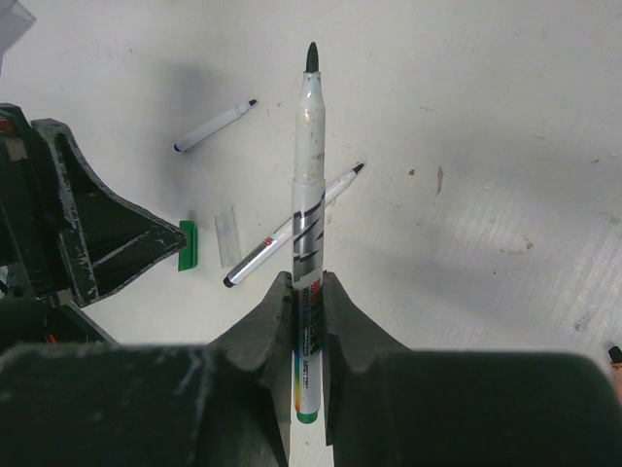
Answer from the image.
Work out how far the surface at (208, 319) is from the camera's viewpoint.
around 30.2 centimetres

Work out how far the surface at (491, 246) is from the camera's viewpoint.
around 19.6 centimetres

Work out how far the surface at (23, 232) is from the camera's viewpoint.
around 18.1 centimetres

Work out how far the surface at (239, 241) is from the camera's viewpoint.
around 28.5 centimetres

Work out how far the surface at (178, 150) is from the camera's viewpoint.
around 31.3 centimetres

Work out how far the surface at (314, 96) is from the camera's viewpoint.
around 9.9 centimetres

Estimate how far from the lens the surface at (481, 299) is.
around 19.8 centimetres

